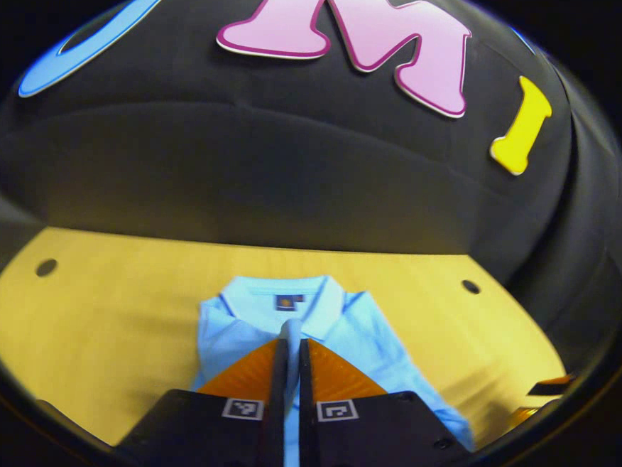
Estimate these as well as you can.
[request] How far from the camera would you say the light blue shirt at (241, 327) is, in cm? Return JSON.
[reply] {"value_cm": 23.1}
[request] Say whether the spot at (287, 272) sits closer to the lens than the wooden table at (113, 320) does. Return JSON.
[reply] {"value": false}
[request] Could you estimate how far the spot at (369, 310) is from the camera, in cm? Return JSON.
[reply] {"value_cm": 28.7}
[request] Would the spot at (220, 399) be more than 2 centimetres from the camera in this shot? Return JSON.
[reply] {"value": true}
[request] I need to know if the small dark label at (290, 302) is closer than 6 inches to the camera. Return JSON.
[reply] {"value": false}
